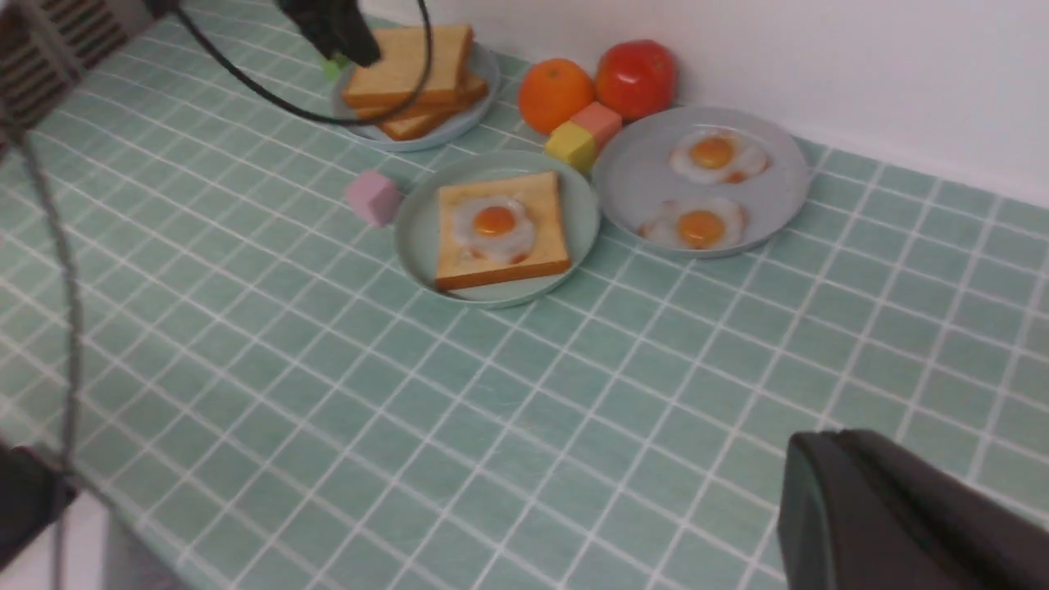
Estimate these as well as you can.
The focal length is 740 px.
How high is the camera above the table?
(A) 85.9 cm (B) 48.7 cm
(B) 48.7 cm

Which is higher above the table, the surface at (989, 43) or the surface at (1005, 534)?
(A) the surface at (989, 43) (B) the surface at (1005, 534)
(B) the surface at (1005, 534)

